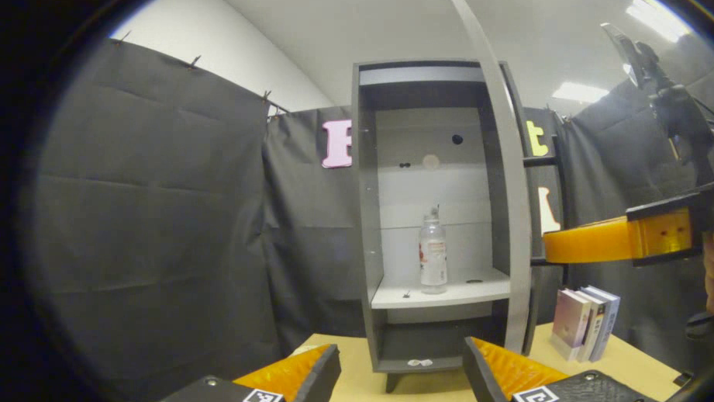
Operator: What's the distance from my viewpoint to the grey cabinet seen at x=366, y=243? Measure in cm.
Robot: 55.0 cm
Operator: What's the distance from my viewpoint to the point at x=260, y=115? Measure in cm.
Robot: 142.8 cm
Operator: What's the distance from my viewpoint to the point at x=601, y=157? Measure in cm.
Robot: 87.9 cm
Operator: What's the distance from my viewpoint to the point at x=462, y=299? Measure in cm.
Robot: 47.0 cm
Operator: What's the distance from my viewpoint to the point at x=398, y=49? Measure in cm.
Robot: 230.6 cm
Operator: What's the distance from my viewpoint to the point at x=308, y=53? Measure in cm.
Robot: 242.0 cm
